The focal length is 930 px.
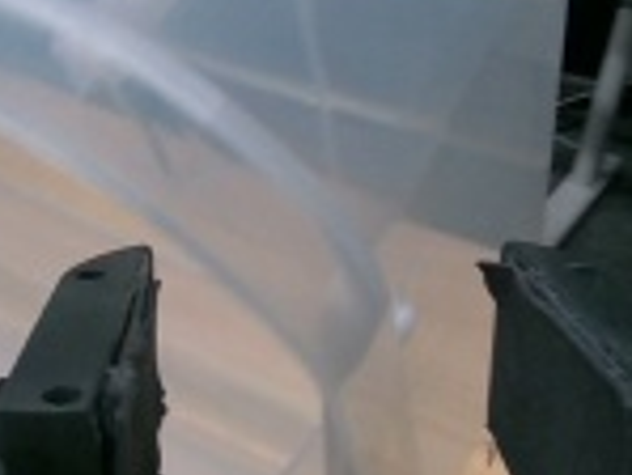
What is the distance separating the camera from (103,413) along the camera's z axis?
74 millimetres

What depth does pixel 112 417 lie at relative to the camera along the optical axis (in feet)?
0.243

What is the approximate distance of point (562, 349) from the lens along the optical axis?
0.087 meters

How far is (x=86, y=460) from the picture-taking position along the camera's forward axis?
0.234ft

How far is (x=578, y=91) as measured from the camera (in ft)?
6.895

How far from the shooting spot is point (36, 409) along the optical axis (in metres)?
0.071
